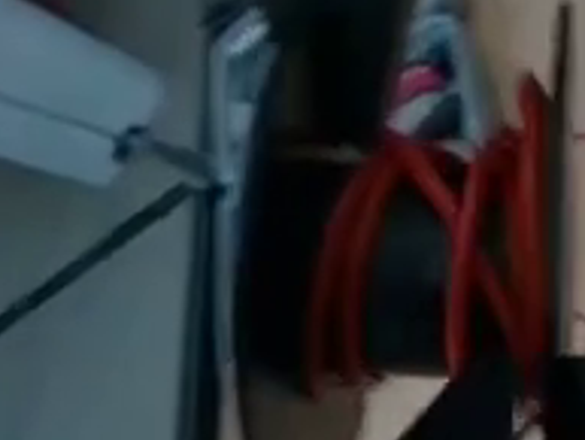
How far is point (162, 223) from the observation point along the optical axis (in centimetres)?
261.1

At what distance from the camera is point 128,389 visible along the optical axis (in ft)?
8.110

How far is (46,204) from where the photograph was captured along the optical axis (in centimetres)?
330.7

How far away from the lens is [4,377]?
10.259ft

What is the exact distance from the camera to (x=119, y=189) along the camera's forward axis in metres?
2.912

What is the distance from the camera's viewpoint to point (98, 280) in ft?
9.257

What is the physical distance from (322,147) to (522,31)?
37.0 cm

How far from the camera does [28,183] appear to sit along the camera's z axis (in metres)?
3.520

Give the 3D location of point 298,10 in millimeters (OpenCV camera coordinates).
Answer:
(1, -27, 129)

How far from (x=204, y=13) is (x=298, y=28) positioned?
0.613 m

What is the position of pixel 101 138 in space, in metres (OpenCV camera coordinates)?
(-0.519, -0.229, 2.880)

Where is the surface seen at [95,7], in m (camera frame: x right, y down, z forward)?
(-0.663, -0.735, 3.567)

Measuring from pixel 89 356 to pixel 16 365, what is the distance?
1.563 feet

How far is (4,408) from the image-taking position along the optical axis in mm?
3056

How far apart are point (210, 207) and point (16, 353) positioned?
103.00 inches

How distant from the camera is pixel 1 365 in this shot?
3185mm
